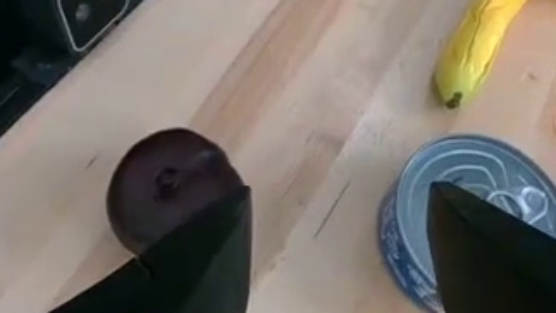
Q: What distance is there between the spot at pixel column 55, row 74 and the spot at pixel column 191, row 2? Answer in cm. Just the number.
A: 8.7
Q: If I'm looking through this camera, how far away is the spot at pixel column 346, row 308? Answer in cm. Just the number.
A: 25.6
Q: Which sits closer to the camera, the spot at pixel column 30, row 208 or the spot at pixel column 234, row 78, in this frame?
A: spot at pixel column 30, row 208
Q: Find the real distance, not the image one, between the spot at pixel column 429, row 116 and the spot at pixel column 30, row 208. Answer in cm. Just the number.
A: 20.8
